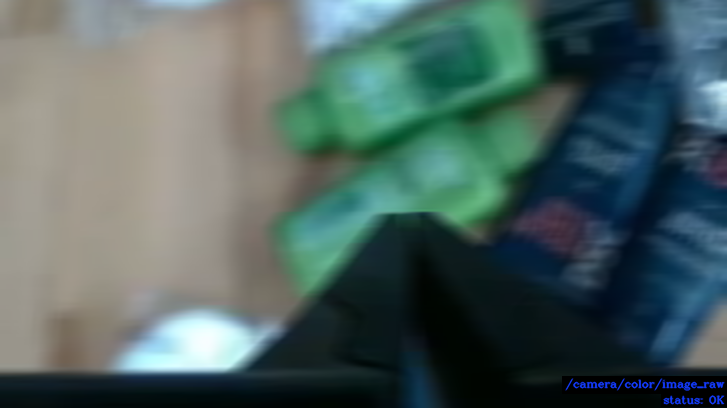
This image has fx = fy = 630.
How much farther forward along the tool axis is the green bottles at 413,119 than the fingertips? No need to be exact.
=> 124 mm
